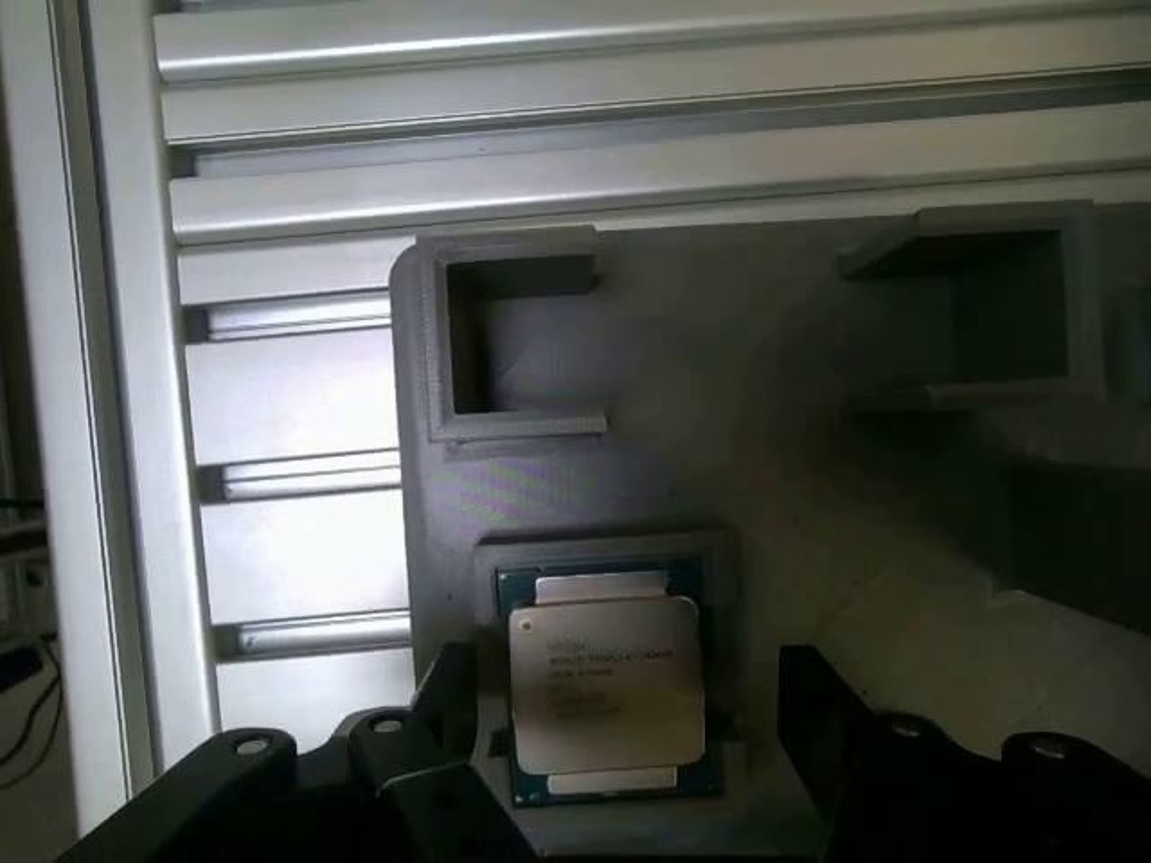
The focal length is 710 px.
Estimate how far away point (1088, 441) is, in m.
0.168
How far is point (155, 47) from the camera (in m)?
0.170
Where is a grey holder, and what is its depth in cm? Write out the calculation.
Position in the image: (1017, 261)
Opposite edges: (964, 207), (978, 407)
Span in pixels = sqrt((978 - 964)^2 + (407 - 207)^2) = 200 px
Real span: about 3.8 cm
Distance = focal length * real span / span in pixels = 710 * 3.8 / 200 = 13.5 cm
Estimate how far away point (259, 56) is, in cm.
17.1
